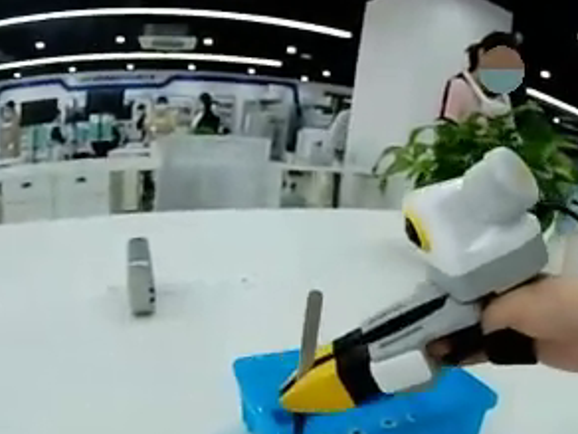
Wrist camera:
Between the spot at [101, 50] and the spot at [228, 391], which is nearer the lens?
the spot at [228, 391]
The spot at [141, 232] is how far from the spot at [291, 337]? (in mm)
552mm
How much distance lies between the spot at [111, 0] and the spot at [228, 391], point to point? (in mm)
5041mm
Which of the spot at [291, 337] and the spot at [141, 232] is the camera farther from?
the spot at [141, 232]
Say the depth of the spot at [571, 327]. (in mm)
180mm
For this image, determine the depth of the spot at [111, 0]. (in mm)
4072mm
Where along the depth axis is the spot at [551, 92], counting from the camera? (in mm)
4032mm
